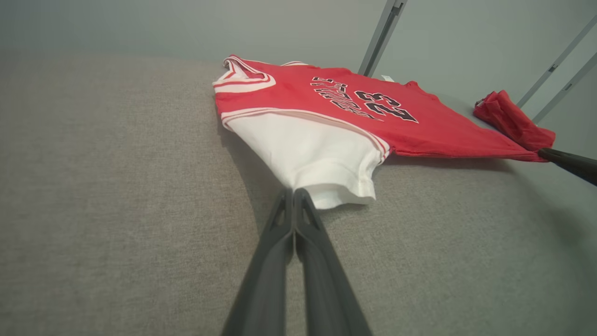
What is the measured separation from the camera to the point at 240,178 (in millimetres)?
185

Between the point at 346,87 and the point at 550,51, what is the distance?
4.240 ft

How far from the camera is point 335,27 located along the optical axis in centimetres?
65.3

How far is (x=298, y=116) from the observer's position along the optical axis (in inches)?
7.83

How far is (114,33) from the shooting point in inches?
20.36

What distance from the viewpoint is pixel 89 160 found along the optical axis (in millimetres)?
162

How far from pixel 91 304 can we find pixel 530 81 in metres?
1.652

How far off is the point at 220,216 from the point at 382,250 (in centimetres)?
12.4

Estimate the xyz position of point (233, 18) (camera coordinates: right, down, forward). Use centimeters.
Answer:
(-16.4, -40.3, 56.9)

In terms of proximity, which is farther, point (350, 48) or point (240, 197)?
point (350, 48)

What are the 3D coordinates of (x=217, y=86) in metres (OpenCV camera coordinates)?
(-0.087, -0.098, 0.244)

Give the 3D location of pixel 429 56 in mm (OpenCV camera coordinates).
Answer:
(478, -444, 818)

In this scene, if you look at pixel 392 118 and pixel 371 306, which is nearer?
pixel 371 306

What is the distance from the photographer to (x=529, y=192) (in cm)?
29.7

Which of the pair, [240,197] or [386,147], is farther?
[386,147]

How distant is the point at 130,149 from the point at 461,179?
1.104 feet

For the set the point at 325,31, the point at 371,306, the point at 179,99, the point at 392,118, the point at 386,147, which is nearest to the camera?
the point at 371,306

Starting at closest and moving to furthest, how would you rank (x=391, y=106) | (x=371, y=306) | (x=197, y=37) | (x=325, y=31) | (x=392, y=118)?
(x=371, y=306) < (x=392, y=118) < (x=391, y=106) < (x=197, y=37) < (x=325, y=31)

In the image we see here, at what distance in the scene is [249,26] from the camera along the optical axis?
1.942 ft

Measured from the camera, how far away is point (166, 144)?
19.0 centimetres

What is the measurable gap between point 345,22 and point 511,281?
70.9 centimetres

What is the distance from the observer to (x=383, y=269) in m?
0.168

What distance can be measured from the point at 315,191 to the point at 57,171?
17.7 centimetres
